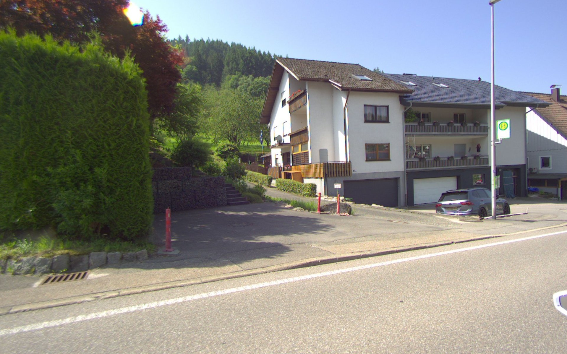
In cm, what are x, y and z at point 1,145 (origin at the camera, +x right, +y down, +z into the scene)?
(-456, -49, 475)

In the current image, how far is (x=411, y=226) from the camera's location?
28.1ft

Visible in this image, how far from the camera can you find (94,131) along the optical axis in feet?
17.5

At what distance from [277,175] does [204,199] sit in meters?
13.6

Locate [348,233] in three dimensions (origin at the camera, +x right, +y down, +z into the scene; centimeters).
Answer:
(164, 135, 727)

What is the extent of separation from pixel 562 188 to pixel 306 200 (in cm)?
3217

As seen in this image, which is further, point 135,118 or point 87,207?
point 135,118

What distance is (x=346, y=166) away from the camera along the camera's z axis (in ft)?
68.9

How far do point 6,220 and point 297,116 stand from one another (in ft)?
76.3

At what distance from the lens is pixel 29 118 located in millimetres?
4818

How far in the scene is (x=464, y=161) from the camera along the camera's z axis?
977 inches

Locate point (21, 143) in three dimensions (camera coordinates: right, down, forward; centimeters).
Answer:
(-429, -52, 480)

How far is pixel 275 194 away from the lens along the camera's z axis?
713 inches

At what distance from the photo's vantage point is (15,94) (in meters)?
4.73

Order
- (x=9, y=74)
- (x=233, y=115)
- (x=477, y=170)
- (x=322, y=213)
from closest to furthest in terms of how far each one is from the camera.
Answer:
(x=9, y=74) → (x=322, y=213) → (x=477, y=170) → (x=233, y=115)

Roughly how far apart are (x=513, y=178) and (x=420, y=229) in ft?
92.8

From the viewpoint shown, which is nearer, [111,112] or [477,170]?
[111,112]

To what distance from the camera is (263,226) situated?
788cm

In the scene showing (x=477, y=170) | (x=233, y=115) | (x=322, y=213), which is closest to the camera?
(x=322, y=213)

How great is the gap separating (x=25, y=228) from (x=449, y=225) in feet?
34.8

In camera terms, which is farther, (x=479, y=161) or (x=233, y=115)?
(x=233, y=115)

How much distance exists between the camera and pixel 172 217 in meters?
10.0

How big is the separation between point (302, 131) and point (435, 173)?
37.5 feet
